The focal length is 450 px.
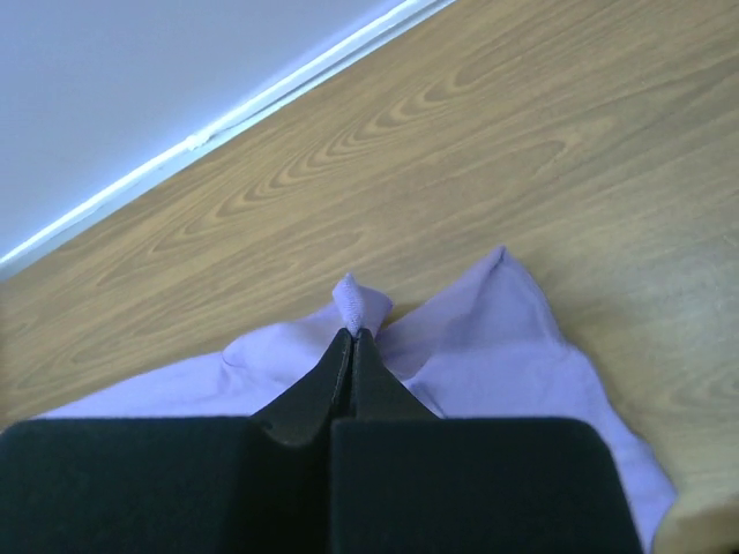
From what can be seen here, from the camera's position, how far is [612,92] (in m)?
0.273

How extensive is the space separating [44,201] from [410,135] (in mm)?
436

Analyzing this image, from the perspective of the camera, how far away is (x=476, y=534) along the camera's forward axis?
0.095 feet

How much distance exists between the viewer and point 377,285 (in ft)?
1.096

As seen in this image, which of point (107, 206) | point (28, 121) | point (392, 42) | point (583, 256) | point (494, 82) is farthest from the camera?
point (107, 206)

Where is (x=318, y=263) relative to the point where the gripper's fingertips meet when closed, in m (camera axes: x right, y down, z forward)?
(-0.037, -0.032, 0.212)

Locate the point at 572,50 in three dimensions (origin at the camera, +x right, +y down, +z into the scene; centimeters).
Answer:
(12.7, -14.6, 28.6)

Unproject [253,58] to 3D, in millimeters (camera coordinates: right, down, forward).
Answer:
(-99, -184, 375)

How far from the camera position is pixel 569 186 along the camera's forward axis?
27.9 cm

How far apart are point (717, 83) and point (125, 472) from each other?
1.065 ft

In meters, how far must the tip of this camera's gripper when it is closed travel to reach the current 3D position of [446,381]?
0.143

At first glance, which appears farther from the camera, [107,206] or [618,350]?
[107,206]

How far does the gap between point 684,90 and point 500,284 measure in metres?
0.151

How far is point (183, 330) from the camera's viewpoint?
42.5 centimetres

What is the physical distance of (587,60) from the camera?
28.1 cm

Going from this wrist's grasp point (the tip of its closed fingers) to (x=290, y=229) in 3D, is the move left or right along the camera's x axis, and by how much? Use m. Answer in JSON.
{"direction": "left", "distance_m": 0.062}

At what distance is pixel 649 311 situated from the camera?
0.830 feet

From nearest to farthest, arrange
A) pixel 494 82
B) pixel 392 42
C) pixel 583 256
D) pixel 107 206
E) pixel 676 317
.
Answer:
pixel 676 317
pixel 583 256
pixel 494 82
pixel 392 42
pixel 107 206

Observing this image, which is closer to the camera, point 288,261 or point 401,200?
point 401,200

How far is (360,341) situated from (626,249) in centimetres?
20.1

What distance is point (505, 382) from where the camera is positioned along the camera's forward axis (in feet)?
0.874

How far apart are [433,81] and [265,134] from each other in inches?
6.24

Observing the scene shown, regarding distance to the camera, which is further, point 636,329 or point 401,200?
point 401,200

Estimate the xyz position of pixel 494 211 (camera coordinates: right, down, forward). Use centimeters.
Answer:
(8.1, -4.5, 29.9)

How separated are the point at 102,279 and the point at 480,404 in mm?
429

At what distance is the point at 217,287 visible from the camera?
0.409 m

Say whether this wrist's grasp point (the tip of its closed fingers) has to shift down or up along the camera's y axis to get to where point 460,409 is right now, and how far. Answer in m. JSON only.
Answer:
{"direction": "down", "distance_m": 0.059}
